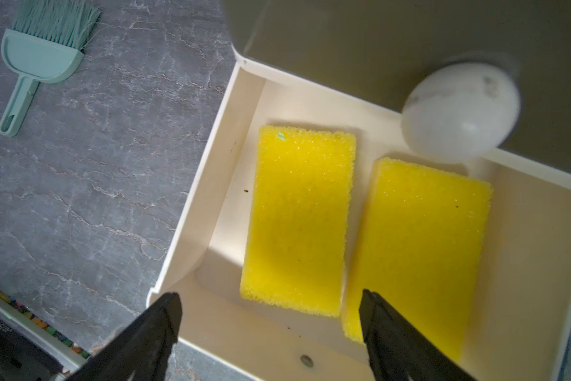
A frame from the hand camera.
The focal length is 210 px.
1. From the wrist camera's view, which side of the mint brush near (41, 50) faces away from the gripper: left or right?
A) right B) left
B
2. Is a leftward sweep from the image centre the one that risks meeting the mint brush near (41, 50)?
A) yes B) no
A
